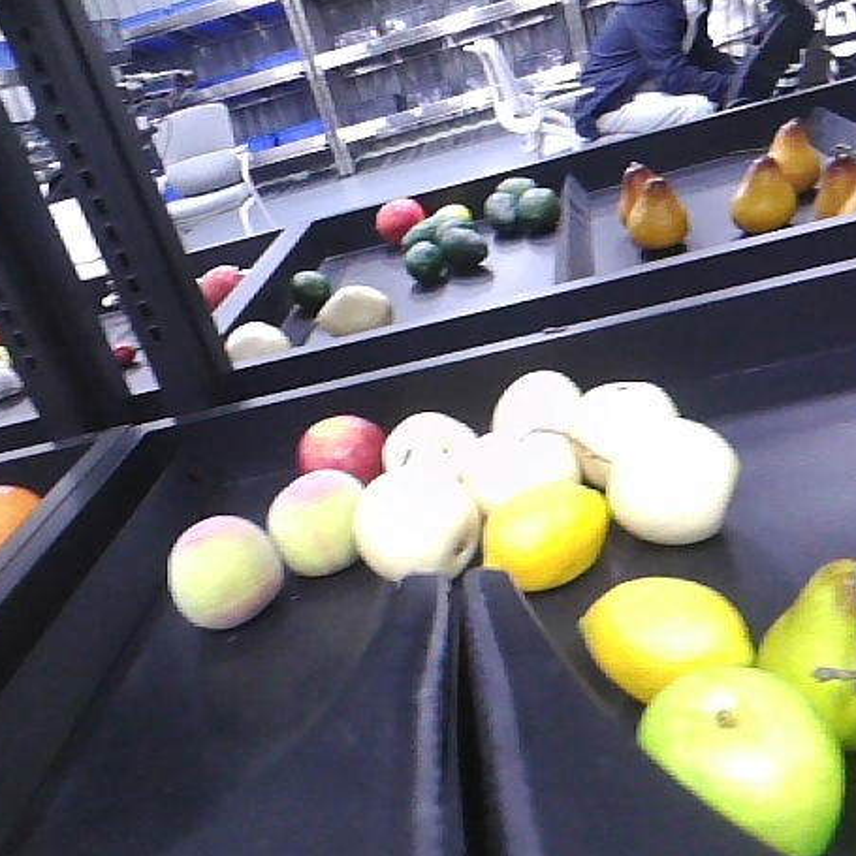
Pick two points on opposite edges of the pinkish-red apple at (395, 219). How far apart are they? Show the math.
True size ≈ 8.0 cm
Edges: (380, 236), (414, 200)
Apparent size = √((414 - 380)² + (236 - 200)²) = 50 px
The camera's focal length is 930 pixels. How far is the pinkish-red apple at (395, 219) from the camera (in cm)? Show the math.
Depth = focal length × true size / apparent size = 930 × 8.0 / 50 = 148.8 cm
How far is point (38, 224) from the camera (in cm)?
89.9
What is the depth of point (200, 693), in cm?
60.3
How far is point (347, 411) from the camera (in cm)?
85.6
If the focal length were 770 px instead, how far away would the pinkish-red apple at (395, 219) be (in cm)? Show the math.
Depth = focal length × true size / apparent size = 770 × 8.0 / 50 = 123.2 cm
